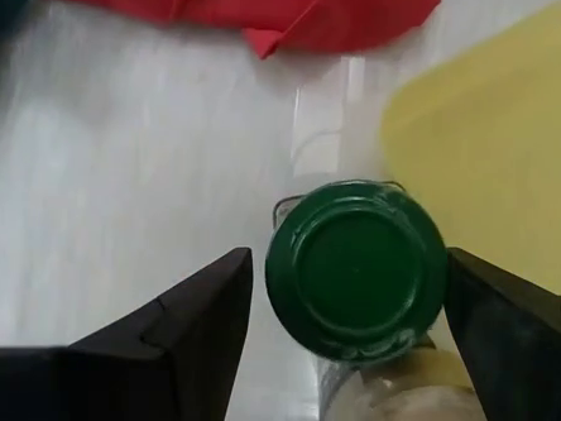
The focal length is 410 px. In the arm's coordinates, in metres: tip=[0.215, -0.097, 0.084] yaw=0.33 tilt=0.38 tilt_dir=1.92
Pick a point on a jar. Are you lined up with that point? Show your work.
Jar: pixel (356, 258)
Where the gripper would land: (351, 269)
Offset right in the picture ≈ 0.000 m
Offset up in the picture ≈ 0.005 m
Picture right, in the arm's axes = (cos(yaw), sin(yaw)) = (cos(0.33), sin(0.33)) = (0.946, 0.324)
Picture up, in the arm's axes = (-sin(yaw), cos(yaw)) = (-0.324, 0.946)
Move = offset right · picture right + offset up · picture up = 0.000 · (0.946, 0.324) + 0.005 · (-0.324, 0.946) = (-0.002, 0.005) m
Target = tip + move = (0.215, -0.097) + (-0.002, 0.005) = (0.213, -0.092) m
Length of the move = √((-0.002)² + 0.005²) = 0.005 m
Lined up (within 0.02 m)? 0.005 < 0.02, so yes
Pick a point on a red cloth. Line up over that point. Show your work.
Red cloth: pixel (308, 8)
Where the gripper would land: (351, 269)
Offset right in the picture ≈ -0.013 m
Offset up in the picture ≈ 0.095 m
Picture right, in the arm's axes = (cos(yaw), sin(yaw)) = (cos(0.33), sin(0.33)) = (0.946, 0.324)
Picture up, in the arm's axes = (-sin(yaw), cos(yaw)) = (-0.324, 0.946)
Move = offset right · picture right + offset up · picture up = -0.013 · (0.946, 0.324) + 0.095 · (-0.324, 0.946) = (-0.043, 0.086) m
Target = tip + move = (0.215, -0.097) + (-0.043, 0.086) = (0.172, -0.011) m
Length of the move = √((-0.043)² + 0.086²) = 0.096 m
Lined up to begin with (within 0.02 m)? 0.096 ≥ 0.02, so no
